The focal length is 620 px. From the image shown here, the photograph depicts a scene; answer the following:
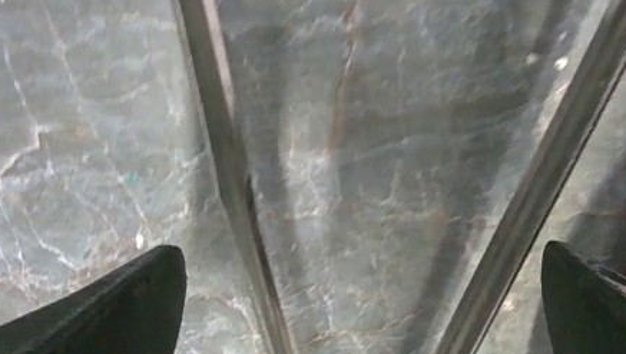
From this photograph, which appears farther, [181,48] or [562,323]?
[181,48]

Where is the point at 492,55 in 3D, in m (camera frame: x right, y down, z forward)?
(0.044, -0.030, 0.148)

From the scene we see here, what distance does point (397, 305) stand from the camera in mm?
176

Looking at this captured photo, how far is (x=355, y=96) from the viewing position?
0.16m

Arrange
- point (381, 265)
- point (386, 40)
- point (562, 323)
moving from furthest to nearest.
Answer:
point (381, 265), point (386, 40), point (562, 323)

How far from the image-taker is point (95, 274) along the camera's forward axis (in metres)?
0.18

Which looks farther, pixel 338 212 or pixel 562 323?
pixel 338 212

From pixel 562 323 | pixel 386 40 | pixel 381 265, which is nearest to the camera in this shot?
pixel 562 323

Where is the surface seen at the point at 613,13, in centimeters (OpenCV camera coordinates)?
(7.2, -3.9, 14.1)

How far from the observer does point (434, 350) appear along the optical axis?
181 mm

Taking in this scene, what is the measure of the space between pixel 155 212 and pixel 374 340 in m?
0.07

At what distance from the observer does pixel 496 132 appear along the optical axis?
0.15 metres

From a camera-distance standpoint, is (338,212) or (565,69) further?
(338,212)

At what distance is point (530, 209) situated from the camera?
0.16 meters

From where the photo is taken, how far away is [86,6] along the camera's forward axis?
155 millimetres

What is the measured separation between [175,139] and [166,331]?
0.05 meters

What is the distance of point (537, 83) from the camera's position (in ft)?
0.49

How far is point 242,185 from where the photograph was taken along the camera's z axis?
0.17 meters

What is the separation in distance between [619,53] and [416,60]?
4.9 cm

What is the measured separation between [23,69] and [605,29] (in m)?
0.14

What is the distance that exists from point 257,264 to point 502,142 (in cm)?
7.5

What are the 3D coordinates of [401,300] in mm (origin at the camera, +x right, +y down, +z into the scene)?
(26, 35, 176)

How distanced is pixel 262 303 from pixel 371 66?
0.247ft
